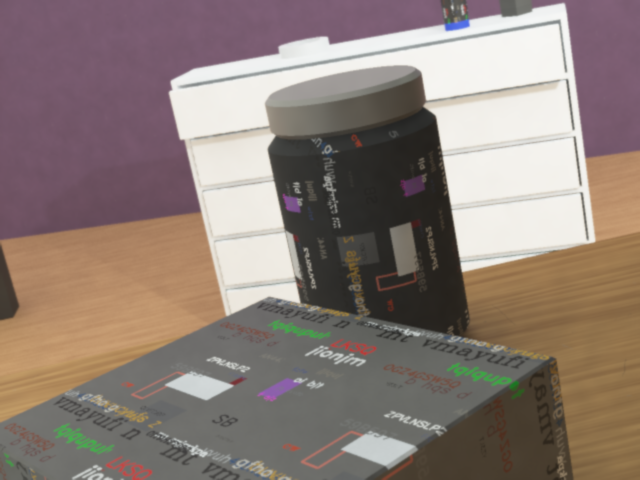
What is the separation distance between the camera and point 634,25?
311.7 cm

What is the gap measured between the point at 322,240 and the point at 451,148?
1.753 meters

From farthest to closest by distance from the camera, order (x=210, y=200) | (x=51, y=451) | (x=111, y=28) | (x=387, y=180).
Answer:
(x=111, y=28)
(x=210, y=200)
(x=387, y=180)
(x=51, y=451)

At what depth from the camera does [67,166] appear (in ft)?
11.981

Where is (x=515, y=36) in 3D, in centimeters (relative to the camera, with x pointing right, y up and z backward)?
(37.3, 38.8, -196.0)

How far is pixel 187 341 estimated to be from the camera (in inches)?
13.70

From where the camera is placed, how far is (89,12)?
11.332ft

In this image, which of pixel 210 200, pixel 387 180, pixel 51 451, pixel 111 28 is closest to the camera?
pixel 51 451

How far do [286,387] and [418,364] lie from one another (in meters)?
0.038

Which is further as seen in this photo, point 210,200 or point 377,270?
point 210,200

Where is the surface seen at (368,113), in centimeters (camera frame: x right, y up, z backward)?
(1.8, 4.6, -37.3)

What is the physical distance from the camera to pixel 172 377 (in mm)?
320

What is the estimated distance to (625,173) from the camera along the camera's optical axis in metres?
3.017

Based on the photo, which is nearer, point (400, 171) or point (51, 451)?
point (51, 451)

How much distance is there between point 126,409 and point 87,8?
3.334 m

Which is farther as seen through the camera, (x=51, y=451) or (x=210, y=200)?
(x=210, y=200)

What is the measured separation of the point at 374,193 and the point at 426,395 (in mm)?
120

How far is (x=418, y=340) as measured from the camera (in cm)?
31.0

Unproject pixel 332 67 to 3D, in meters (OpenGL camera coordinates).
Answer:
(0.025, 0.344, -2.050)

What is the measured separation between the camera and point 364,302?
390 millimetres

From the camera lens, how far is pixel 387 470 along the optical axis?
0.793 feet

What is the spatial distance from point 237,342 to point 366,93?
0.337 ft
